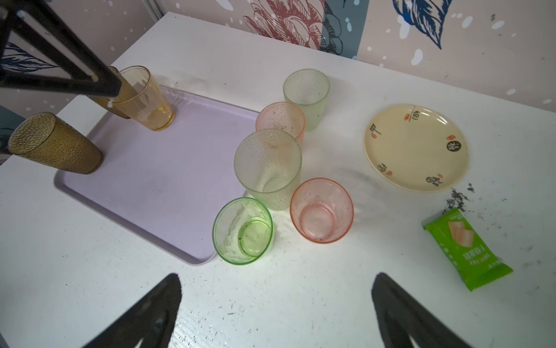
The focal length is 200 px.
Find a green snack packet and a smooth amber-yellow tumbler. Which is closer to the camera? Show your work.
Green snack packet: pixel (465, 250), depth: about 24.4 cm
Smooth amber-yellow tumbler: pixel (147, 99), depth: about 34.3 cm
Depths: 24.4 < 34.3
Closer: green snack packet
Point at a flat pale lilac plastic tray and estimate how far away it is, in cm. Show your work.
Position in the image: (156, 180)
Endpoints: (127, 228), (201, 96)
Apparent size = sqrt((201 - 127)^2 + (228 - 96)^2) = 151 px
Actual size: about 27.6 cm
Depth = focal length * actual size / apparent size = 200 * 27.6 / 151 = 36.6 cm
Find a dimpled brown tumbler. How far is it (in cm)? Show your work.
Position in the image: (57, 144)
Endpoints: (50, 166), (64, 122)
Apparent size = sqrt((64 - 50)^2 + (166 - 122)^2) = 46 px
Actual size: about 7.3 cm
Depth = focal length * actual size / apparent size = 200 * 7.3 / 46 = 31.7 cm
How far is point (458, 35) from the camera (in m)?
0.327
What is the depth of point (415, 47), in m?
0.369
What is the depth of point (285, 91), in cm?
31.5
